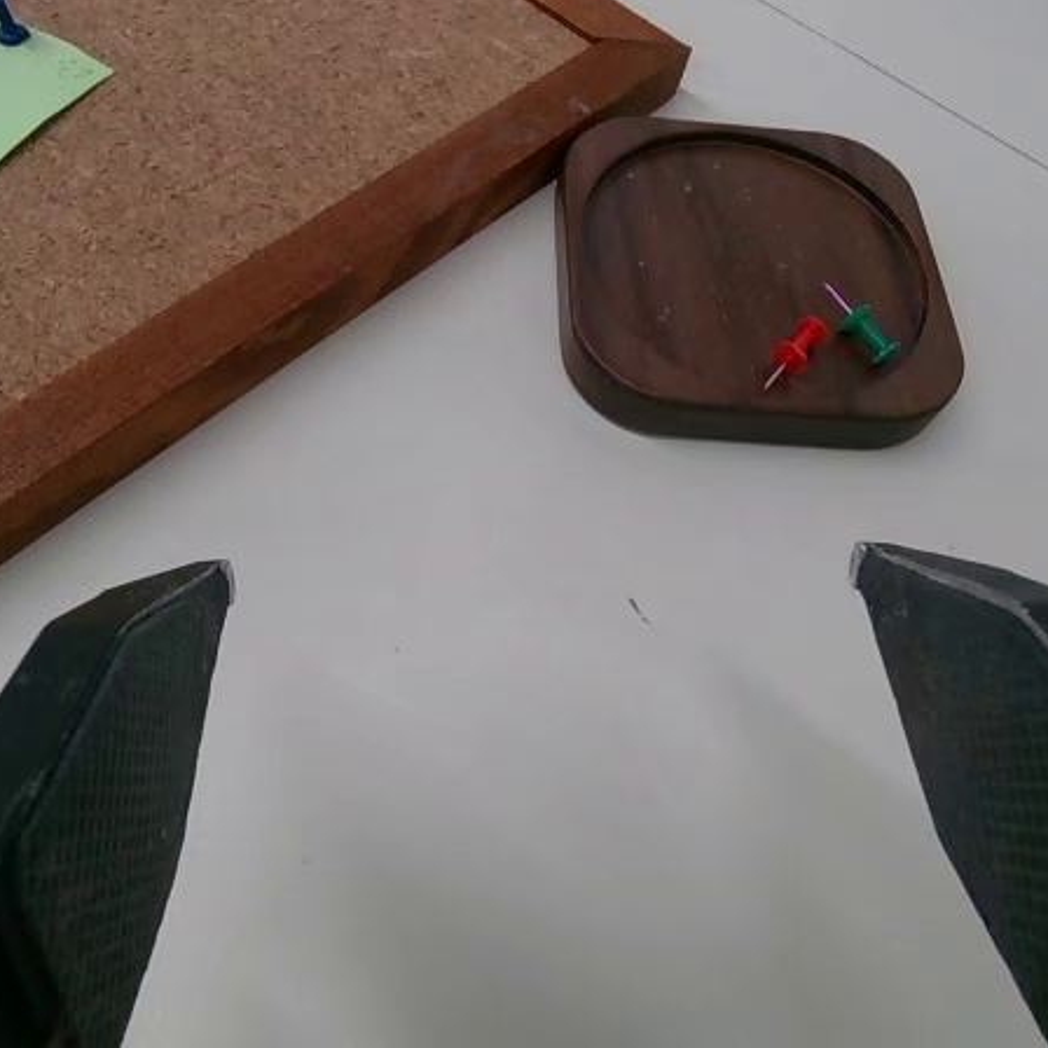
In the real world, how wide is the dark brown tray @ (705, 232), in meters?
0.091 meters
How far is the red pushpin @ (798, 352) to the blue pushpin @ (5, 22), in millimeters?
202 millimeters
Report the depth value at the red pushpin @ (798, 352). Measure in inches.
7.5 inches
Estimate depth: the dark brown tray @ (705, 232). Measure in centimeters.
21.5 centimeters
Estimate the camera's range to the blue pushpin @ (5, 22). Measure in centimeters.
21.9 centimeters
